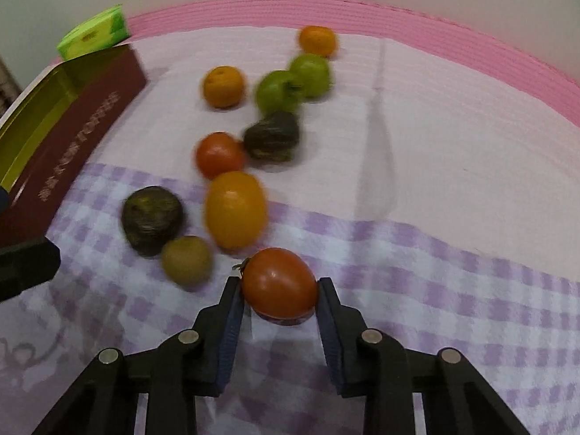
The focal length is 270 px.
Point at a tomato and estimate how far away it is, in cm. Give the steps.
Position in the image: (279, 285)
Edge pixels: (241, 283), (316, 283)
Apparent size = 316 - 241 = 75 px
True size ~ 3.1 cm
Distance = focal length * true size / apparent size = 270 * 3.1 / 75 = 11.2 cm
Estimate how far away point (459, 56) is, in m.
0.237
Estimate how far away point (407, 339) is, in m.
0.111
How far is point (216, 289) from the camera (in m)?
0.136
